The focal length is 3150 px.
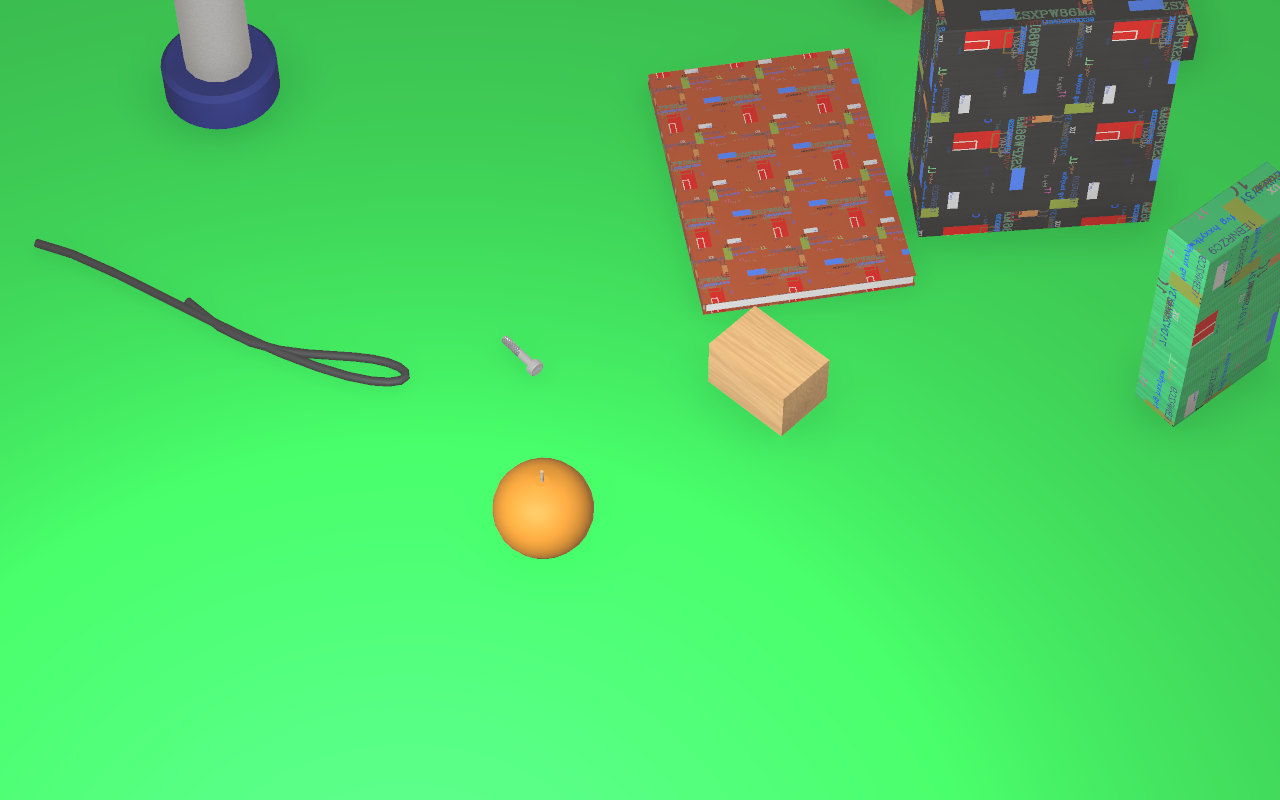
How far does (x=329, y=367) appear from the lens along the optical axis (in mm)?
2152

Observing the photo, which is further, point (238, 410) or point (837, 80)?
point (837, 80)

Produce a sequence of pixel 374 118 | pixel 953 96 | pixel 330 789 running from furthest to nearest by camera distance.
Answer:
pixel 374 118 → pixel 953 96 → pixel 330 789

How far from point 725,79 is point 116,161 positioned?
447 mm

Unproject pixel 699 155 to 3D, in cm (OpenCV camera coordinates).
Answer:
(4.3, -17.6, 226.1)

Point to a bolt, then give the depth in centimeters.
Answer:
(530, 363), 214.8 centimeters

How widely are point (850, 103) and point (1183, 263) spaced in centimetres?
36.4

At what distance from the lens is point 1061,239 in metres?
2.228

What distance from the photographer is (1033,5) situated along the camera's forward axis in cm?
207.7

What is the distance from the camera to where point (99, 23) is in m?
2.358

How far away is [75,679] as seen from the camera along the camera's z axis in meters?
2.008

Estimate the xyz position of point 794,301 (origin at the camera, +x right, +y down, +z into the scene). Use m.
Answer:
(0.108, -0.069, 2.193)

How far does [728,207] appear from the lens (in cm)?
223.1

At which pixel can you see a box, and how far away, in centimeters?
(1041,112), 213.4 centimeters

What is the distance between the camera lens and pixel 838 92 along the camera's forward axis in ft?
7.540

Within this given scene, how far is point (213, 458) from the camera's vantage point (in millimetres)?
2114

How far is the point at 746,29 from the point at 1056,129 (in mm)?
303

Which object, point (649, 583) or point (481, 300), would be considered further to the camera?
point (481, 300)

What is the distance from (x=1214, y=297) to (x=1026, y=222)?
0.745 feet
